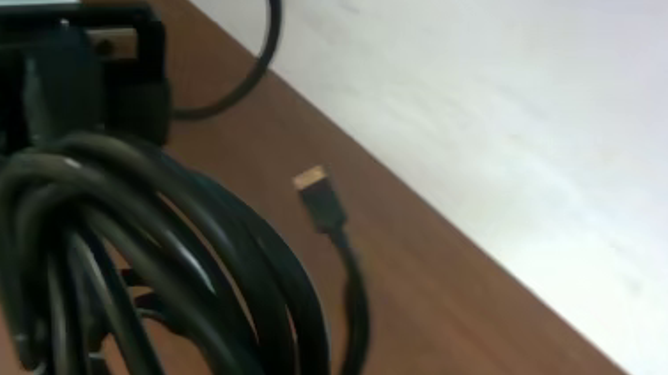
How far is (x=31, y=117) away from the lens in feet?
0.467

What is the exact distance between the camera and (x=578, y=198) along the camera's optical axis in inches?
24.34

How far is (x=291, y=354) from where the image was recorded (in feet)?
0.317

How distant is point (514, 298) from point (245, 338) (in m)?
0.653

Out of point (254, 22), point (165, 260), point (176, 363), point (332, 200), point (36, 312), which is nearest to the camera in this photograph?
point (165, 260)

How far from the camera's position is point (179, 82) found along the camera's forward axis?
33.82 inches

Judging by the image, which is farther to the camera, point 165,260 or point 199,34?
point 199,34

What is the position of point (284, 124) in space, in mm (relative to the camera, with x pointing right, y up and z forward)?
(-74, 90, 839)

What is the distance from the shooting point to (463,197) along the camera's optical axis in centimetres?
73.4

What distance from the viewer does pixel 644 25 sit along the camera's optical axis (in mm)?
514

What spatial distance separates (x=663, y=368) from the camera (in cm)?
62.1

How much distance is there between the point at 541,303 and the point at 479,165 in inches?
7.06

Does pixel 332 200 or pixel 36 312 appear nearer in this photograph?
pixel 36 312

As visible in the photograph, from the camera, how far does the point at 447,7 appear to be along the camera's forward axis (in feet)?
2.121

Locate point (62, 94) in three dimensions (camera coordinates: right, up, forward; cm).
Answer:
(-7.2, 2.5, 14.6)

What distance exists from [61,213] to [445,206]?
0.682m

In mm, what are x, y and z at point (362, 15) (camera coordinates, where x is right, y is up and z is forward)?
(33, 215, 741)

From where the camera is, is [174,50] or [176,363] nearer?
[176,363]

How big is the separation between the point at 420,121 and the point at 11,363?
0.533 metres

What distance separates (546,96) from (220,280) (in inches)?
22.32

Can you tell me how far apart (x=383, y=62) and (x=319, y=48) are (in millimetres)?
118

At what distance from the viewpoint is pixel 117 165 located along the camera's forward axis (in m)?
0.098

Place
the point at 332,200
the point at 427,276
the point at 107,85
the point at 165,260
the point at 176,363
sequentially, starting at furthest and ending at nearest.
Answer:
the point at 427,276 > the point at 176,363 > the point at 332,200 > the point at 107,85 > the point at 165,260
